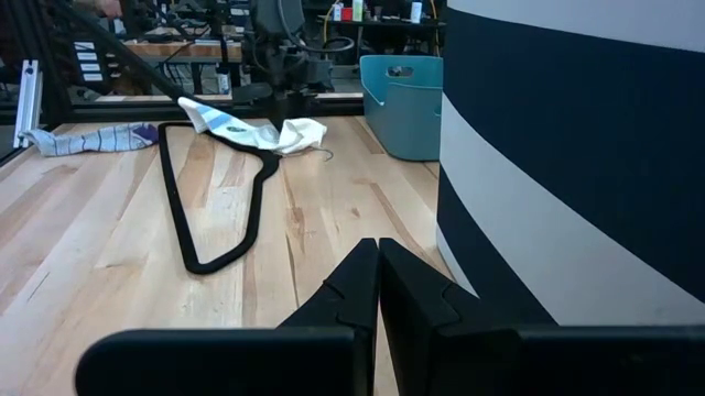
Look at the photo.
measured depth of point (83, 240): 35.9 centimeters.
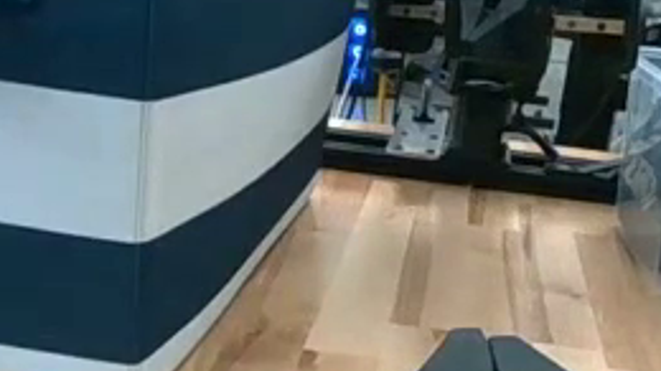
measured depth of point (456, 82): 77.2 centimeters.
